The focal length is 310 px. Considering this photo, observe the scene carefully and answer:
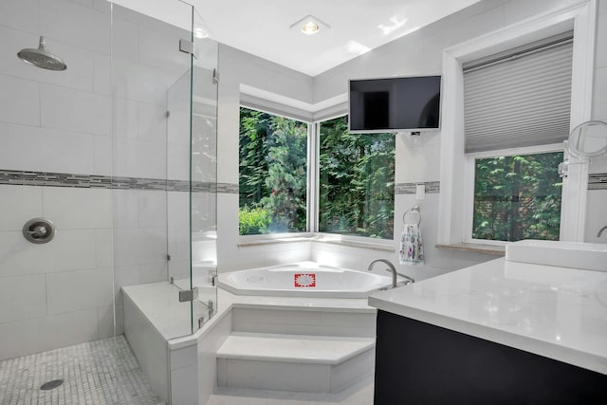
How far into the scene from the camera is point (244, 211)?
10.8 ft

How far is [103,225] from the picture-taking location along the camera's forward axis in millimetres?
2205

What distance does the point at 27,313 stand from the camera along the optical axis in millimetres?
1857

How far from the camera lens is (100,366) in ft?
6.02

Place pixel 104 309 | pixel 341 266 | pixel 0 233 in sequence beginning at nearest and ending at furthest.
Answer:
pixel 0 233
pixel 104 309
pixel 341 266

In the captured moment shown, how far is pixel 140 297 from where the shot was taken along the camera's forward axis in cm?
206

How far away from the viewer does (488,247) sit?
2.34 meters

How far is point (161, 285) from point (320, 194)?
2.30 metres

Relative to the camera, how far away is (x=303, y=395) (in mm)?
1854

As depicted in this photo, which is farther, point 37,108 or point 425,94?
point 425,94

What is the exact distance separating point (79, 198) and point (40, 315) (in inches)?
29.8

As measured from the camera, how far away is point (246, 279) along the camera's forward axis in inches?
117

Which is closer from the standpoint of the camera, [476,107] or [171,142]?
[171,142]

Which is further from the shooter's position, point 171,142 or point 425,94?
point 425,94

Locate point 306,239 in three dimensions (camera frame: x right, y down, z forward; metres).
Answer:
(0.04, 0.44, 3.67)

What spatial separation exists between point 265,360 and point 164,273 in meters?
0.84

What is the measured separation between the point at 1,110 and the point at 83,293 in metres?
1.22

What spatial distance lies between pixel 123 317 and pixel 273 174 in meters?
2.01

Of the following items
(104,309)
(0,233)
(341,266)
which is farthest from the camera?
(341,266)

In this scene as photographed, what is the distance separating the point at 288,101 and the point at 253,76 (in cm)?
53

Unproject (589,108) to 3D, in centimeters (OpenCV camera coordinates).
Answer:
(164, -54, 178)

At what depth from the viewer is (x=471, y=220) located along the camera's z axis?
8.29ft

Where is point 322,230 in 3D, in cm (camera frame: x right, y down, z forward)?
(24, 36, 387)
